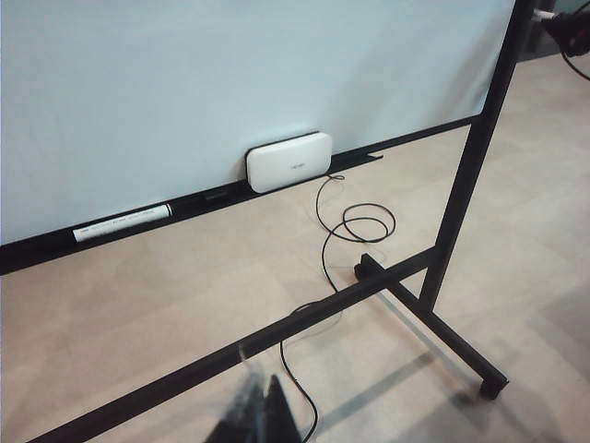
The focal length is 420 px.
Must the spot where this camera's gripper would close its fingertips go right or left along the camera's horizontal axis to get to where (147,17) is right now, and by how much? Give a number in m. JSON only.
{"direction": "left", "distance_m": 0.141}

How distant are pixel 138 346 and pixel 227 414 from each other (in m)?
0.33

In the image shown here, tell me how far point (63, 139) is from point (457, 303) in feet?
3.94

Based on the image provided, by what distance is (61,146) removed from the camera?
427 mm

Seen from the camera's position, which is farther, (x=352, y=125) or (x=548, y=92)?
(x=548, y=92)

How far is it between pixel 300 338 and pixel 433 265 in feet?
1.40

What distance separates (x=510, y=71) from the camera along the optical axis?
2.465 feet

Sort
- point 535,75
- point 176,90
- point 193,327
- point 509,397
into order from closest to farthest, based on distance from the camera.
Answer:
point 176,90, point 509,397, point 193,327, point 535,75

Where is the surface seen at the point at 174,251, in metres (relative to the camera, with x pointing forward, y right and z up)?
(1.485, -0.455, -0.103)

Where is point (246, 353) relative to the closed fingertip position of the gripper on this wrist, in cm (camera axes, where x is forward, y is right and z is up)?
(69.3, -9.7, -20.9)

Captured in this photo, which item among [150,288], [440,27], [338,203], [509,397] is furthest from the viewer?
[338,203]

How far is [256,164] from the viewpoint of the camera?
21.40 inches

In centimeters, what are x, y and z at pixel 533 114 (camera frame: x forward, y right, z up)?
(252.3, 138.0, 64.5)

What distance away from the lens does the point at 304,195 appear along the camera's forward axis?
1786 millimetres

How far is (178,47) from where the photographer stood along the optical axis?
0.44m

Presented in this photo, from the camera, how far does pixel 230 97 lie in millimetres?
499

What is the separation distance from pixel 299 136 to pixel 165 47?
212mm

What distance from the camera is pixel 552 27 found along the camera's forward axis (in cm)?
64.3

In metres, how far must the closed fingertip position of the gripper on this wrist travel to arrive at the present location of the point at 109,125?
0.42

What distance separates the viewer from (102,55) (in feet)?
1.33

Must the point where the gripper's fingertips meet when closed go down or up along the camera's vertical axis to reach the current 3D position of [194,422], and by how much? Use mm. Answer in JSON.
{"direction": "down", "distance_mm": 438}

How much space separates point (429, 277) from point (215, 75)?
2.657ft

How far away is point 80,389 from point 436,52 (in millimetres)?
1109

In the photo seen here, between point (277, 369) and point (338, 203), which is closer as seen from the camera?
point (277, 369)

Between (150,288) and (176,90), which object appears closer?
(176,90)

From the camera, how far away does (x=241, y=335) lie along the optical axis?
120.4cm

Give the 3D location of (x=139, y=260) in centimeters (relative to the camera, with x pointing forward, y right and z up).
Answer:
(144.1, -56.1, -13.1)
